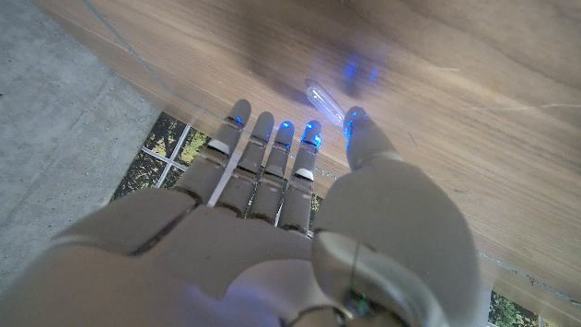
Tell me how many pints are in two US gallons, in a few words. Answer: 16 pints
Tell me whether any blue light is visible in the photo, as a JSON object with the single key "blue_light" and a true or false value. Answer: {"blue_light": true}
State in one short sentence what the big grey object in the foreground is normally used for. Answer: It is used for grasping and handling things.
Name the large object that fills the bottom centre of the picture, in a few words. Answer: a robotic hand
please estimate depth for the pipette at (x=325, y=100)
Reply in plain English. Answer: The pipette at (x=325, y=100) sits 0.164 meters from the camera.
